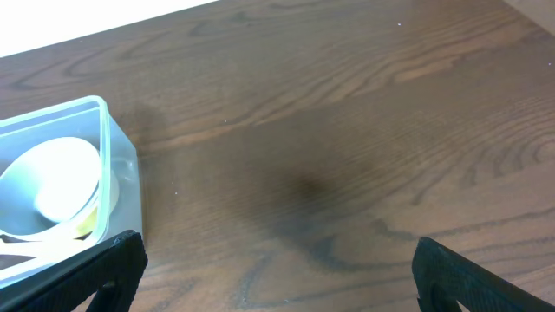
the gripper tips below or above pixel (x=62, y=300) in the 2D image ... above
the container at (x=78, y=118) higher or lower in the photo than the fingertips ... higher
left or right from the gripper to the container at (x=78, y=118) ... left
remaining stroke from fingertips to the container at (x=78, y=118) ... 9.5 inches
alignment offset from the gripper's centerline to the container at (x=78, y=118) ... 9.1 inches left; 1.0 inches down
